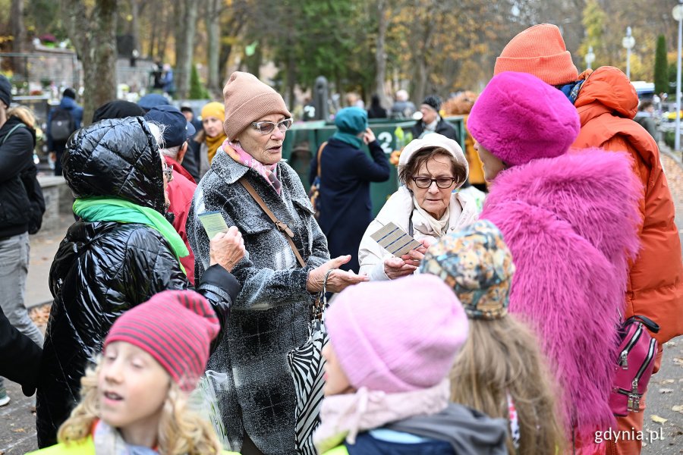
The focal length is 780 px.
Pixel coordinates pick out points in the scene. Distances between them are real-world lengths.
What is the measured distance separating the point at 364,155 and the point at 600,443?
16.9 ft

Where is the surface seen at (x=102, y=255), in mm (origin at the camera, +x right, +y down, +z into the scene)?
(-824, 98, 2680)

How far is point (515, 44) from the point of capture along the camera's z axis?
12.4 feet

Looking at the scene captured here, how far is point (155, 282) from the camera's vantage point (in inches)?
105

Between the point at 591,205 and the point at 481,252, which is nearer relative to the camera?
the point at 481,252

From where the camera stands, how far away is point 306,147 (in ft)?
38.2

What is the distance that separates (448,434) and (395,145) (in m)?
10.3

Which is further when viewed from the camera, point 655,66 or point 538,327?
point 655,66

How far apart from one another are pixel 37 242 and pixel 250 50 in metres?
28.7

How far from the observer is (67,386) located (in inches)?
110

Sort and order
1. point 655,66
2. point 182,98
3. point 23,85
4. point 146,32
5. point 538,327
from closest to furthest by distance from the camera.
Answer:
point 538,327, point 23,85, point 182,98, point 655,66, point 146,32

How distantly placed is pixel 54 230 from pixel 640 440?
1149 centimetres

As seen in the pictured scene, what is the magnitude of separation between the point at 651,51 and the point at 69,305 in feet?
193

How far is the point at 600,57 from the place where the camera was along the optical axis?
63.7 meters

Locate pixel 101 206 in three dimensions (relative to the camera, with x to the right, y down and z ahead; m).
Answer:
(-0.86, -0.07, 2.79)

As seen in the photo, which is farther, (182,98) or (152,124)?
(182,98)

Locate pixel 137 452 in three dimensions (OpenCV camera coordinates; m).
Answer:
(-0.54, 0.59, 2.04)

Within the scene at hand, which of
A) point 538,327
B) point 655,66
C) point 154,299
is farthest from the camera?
point 655,66

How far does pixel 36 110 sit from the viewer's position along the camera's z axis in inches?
823

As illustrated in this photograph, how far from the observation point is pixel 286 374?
138 inches

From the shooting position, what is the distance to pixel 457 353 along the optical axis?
217cm

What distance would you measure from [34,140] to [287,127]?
303 cm

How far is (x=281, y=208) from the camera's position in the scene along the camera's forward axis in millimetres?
3555
